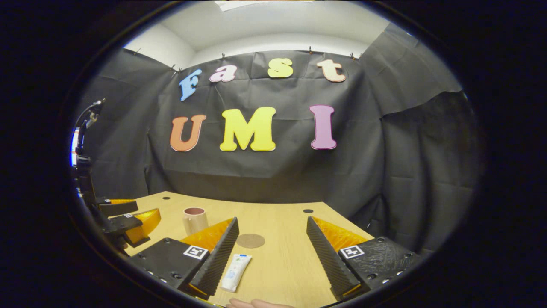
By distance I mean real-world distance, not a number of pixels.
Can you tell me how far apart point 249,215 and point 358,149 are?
72.3 centimetres

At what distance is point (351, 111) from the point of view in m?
0.732

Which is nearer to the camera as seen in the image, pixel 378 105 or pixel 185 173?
pixel 378 105

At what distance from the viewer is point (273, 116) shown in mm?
832

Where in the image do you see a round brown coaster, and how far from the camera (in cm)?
(251,241), 35.8 cm

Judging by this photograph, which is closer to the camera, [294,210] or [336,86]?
[294,210]

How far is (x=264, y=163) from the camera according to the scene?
804mm

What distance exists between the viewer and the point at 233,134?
84.2cm

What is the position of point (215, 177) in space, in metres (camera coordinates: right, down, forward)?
(-0.384, 0.147, 0.808)

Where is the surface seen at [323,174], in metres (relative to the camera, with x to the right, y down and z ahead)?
(0.277, 0.114, 0.752)

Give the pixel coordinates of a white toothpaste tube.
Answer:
(236, 266)

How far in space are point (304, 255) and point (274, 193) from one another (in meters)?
0.525

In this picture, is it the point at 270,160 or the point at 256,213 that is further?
the point at 270,160

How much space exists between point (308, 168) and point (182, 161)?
864 millimetres

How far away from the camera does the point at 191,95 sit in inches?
35.23

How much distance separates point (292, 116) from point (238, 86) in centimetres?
51.0

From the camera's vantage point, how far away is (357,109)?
72.2 cm

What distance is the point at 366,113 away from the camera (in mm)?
705

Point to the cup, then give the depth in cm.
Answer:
(195,219), 32.1 cm

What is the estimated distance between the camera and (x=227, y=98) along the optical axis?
874mm
